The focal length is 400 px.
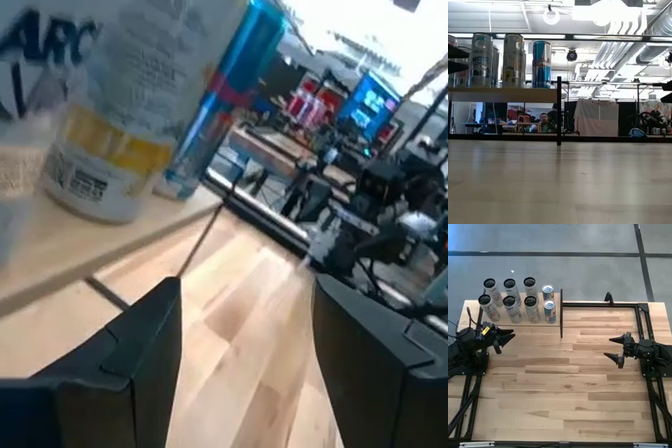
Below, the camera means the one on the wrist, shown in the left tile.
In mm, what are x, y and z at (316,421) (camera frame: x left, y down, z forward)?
(-91, 195, 399)

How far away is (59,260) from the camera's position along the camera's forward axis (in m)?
0.163

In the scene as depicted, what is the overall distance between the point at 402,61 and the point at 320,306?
488.4cm

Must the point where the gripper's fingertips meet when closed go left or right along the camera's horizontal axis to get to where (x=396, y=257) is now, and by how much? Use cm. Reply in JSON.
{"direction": "right", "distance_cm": 23.0}

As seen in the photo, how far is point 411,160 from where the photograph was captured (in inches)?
23.90

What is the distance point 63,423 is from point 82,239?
0.505 ft

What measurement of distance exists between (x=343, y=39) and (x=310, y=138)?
2411mm

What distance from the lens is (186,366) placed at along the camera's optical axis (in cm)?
37.0

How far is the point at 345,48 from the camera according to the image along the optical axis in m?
4.422

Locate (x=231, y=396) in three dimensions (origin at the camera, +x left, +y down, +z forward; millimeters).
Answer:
(-6, 158, 367)

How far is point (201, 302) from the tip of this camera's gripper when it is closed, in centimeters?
37.2

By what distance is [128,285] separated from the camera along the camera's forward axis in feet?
1.410

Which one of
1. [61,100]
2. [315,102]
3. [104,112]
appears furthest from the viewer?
[315,102]

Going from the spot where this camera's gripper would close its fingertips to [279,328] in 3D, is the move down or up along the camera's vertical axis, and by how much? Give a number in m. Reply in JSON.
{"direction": "down", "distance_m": 0.113}

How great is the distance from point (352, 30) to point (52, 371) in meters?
4.980

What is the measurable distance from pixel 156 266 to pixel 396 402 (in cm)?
43.9

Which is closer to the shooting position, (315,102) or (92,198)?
(92,198)

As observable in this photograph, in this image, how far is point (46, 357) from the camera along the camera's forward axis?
0.985 ft

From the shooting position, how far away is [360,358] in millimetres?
78

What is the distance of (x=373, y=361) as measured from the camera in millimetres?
73

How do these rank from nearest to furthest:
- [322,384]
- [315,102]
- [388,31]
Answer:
1. [322,384]
2. [315,102]
3. [388,31]

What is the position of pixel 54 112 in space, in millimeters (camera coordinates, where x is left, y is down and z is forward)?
(49, -32, 114)

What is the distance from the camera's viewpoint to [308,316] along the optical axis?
1.925 feet

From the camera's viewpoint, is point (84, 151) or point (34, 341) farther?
point (34, 341)

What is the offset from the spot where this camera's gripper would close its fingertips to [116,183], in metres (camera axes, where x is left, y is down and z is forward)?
(0.057, -0.039, 0.081)

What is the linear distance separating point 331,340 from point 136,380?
1.85 inches

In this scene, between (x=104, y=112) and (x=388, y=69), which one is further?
(x=388, y=69)
